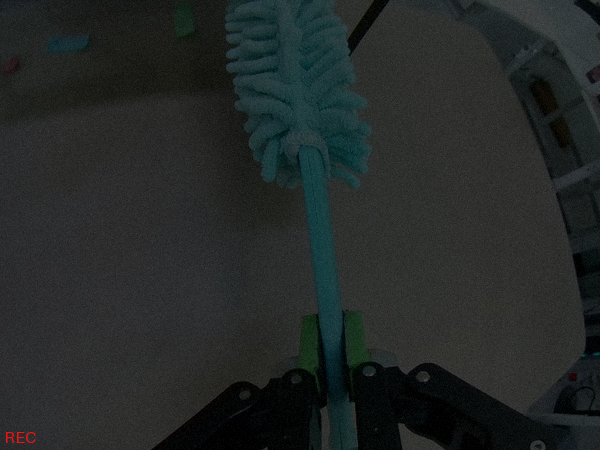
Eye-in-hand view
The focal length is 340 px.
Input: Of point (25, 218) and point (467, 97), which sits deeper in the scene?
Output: Point (467, 97) is deeper.
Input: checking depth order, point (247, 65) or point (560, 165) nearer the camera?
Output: Going with point (247, 65).
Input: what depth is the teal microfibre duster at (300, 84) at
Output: It's about 14.5 cm away.
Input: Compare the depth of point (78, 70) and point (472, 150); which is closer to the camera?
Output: Point (78, 70) is nearer.
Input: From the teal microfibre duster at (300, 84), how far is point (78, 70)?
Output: I get 24.4 cm.
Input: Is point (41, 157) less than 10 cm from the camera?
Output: no
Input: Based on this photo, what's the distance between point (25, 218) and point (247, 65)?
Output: Looks like 21.1 cm.
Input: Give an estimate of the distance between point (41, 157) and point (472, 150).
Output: Roughly 46.5 cm in a straight line.
